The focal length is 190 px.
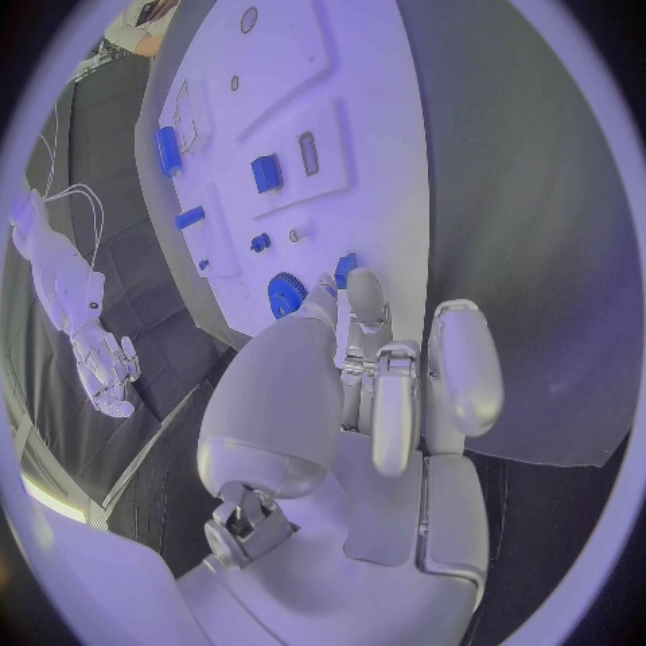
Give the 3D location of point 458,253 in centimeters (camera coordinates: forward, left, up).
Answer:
(10.3, -9.3, 4.1)

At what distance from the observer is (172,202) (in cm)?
26.9

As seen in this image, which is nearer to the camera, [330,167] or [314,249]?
[330,167]

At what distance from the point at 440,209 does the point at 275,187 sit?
0.122 metres

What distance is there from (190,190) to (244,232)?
0.143 metres

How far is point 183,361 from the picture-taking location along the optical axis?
3.221 feet

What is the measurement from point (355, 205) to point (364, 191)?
10mm

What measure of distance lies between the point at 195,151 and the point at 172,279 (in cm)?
99.3

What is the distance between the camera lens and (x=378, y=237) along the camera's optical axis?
0.123m

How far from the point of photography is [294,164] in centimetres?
11.7

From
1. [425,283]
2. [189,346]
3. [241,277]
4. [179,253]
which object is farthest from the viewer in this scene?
[189,346]

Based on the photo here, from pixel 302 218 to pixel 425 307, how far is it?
121 mm

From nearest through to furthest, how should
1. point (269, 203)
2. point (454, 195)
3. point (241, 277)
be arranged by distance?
point (454, 195), point (269, 203), point (241, 277)

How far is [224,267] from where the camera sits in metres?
0.241

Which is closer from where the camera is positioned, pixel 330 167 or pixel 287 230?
pixel 330 167

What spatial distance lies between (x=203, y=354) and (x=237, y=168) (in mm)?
1255

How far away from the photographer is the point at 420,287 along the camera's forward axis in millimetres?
124

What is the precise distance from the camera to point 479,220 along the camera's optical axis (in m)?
0.084

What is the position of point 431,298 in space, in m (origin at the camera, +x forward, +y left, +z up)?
(0.129, -0.084, 0.018)

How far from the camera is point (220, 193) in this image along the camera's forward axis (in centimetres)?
18.2

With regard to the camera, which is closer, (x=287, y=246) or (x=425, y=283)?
(x=425, y=283)

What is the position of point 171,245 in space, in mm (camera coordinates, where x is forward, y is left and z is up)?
(389, 433, 184)

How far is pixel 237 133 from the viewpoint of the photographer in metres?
0.123
